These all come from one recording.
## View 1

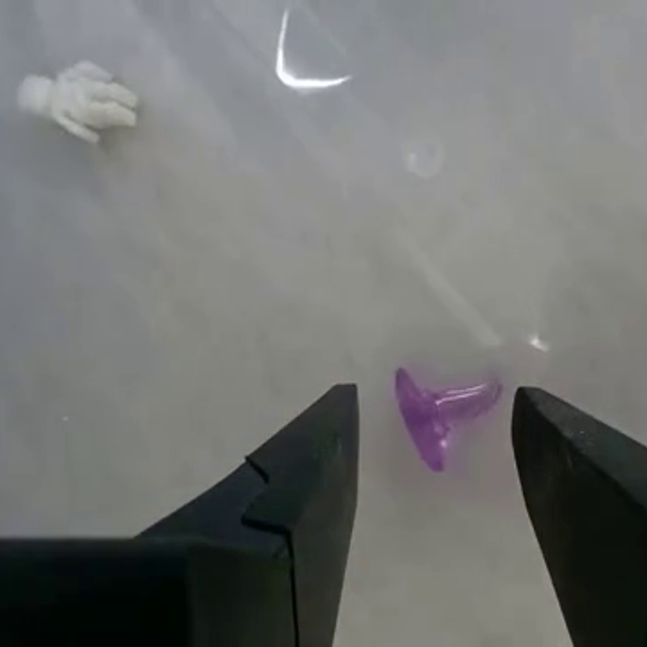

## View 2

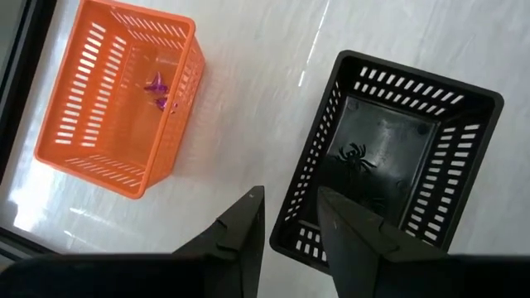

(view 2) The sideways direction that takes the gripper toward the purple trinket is left.
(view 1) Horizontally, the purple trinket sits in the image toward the right.
